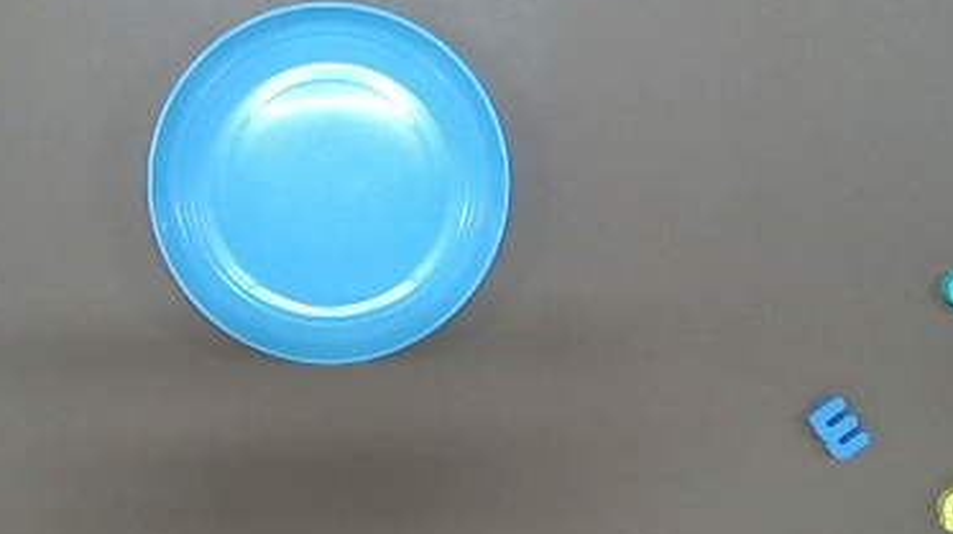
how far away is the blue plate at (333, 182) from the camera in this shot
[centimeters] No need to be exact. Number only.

56

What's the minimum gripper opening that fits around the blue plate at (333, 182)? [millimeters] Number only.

199

